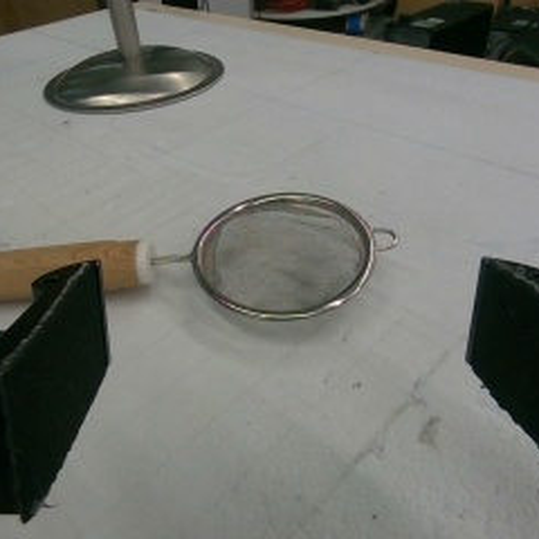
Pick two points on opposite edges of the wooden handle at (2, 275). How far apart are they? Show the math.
Actual span ≈ 2.0 cm
Opposite edges: (0, 251), (5, 300)
Span in the image = √((5 − 0)² + (300 − 251)²) = 49 px
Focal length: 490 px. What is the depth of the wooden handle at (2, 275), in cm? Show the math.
Distance = focal length × actual span / span in the image = 490 × 2.0 / 49 = 20.0 cm
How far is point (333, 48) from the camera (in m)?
0.432
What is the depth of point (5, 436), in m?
0.064
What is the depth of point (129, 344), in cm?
17.5
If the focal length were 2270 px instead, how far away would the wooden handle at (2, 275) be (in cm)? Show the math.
Distance = focal length × actual span / span in the image = 2270 × 2.0 / 49 = 92.7 cm
